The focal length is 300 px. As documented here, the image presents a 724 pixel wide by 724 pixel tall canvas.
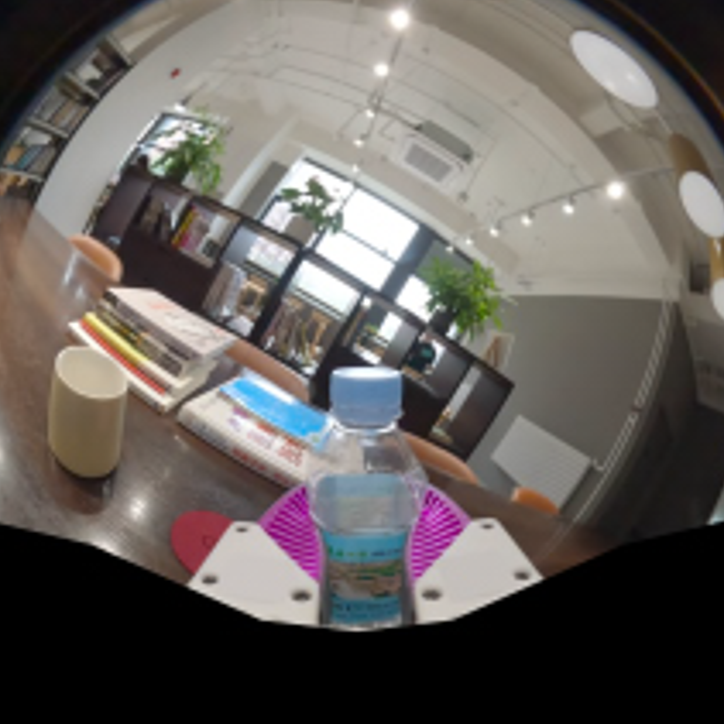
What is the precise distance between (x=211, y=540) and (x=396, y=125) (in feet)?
17.838

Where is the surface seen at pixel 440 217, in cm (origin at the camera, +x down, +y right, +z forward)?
(-299.2, 165.1, 558.8)

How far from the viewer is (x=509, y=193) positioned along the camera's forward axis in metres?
4.009

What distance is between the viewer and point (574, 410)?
2882 millimetres

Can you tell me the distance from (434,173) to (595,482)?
4.055m

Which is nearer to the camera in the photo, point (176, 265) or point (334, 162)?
point (176, 265)

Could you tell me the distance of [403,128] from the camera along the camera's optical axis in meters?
2.681

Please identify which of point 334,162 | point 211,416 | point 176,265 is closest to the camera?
point 211,416

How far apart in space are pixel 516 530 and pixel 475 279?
1414 mm

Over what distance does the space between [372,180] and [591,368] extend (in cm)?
525.4

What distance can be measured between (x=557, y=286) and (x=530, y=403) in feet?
7.005

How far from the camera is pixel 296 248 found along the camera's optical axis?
146.6cm

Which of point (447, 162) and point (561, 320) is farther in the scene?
point (561, 320)

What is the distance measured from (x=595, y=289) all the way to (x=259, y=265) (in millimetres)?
6037

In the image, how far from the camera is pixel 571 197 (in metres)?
2.081

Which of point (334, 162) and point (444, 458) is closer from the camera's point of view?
point (444, 458)

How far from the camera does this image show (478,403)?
2014 millimetres

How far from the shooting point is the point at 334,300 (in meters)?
5.940

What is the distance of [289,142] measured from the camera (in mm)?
5142

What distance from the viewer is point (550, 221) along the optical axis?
3706 mm

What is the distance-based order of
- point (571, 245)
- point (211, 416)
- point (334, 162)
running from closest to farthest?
1. point (211, 416)
2. point (571, 245)
3. point (334, 162)

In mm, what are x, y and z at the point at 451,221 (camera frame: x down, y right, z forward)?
(-2944, 1880, 5614)

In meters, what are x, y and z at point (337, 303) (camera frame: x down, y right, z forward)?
(-1.173, -0.480, 5.947)
